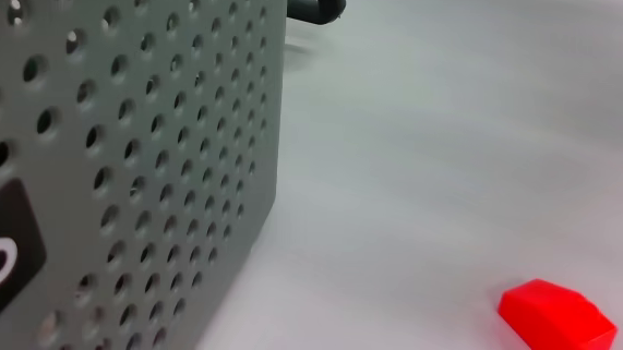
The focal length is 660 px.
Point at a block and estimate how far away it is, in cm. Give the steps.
Position in the image: (558, 315)
Opposite edges: (499, 314), (603, 314)
Apparent size = 603 − 499 = 104 px
True size ≈ 3.2 cm
Distance from the camera = focal length × true size / apparent size = 660 × 3.2 / 104 = 20.3 cm
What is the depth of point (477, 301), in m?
0.23
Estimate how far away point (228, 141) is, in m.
0.19
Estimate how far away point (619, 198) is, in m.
0.28
